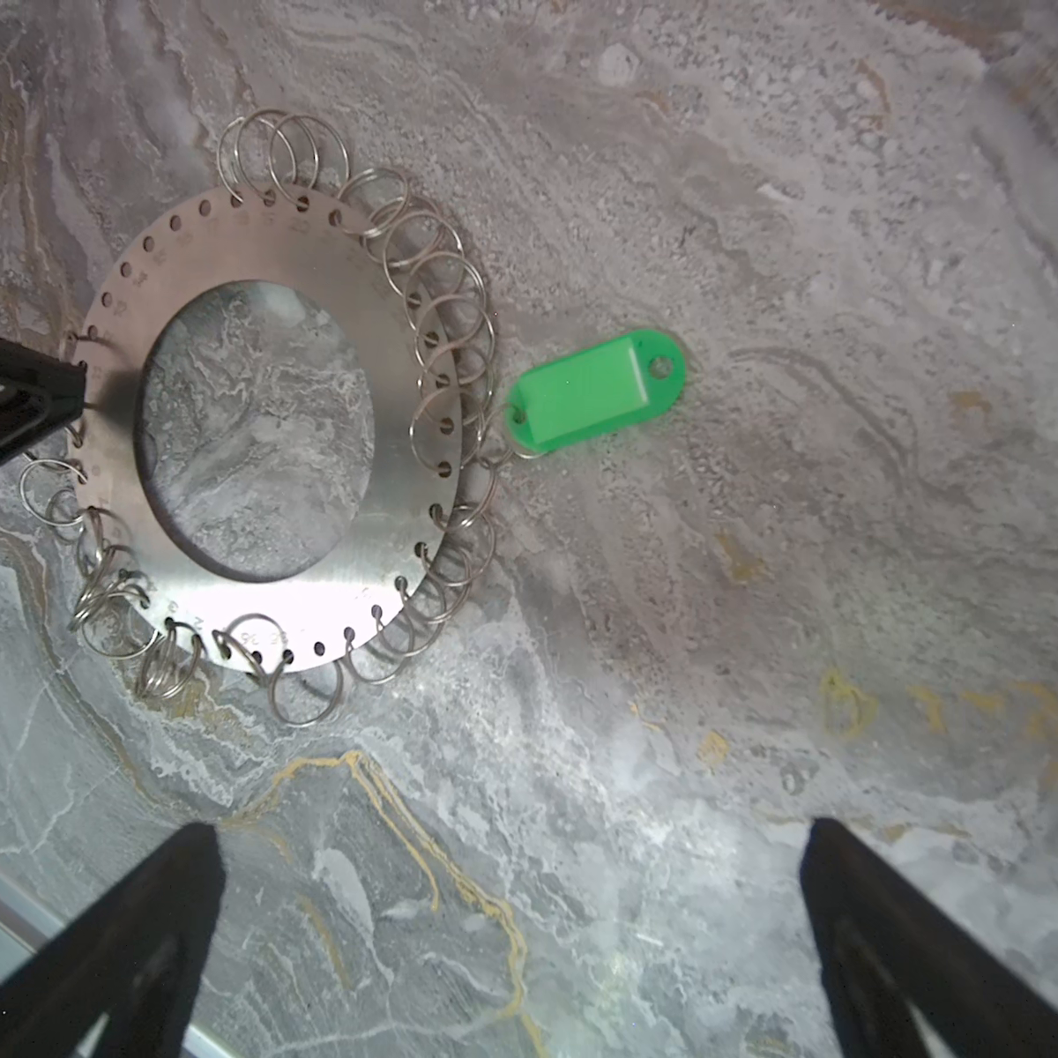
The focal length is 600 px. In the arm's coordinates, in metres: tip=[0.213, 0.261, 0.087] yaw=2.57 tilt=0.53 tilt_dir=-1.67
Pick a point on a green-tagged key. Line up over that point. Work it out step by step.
Green-tagged key: pixel (614, 383)
Spot straight below the gripper: (566, 705)
Offset right in the picture ≈ 0.014 m
Offset up in the picture ≈ 0.083 m
Picture right, in the arm's axes = (cos(yaw), sin(yaw)) = (cos(2.57), sin(2.57)) = (-0.841, 0.541)
Picture up, in the arm's axes = (-sin(yaw), cos(yaw)) = (-0.541, -0.841)
Move = offset right × picture right + offset up × picture up = 0.014 × (-0.841, 0.541) + 0.083 × (-0.541, -0.841) = (-0.057, -0.062) m
Goal = tip + move = (0.213, 0.261) + (-0.057, -0.062) = (0.156, 0.199) m
Distance to move = √((-0.057)² + (-0.062)²) = 0.084 m
Lined up already (within 0.02 m)? 0.084 ≥ 0.02, so no
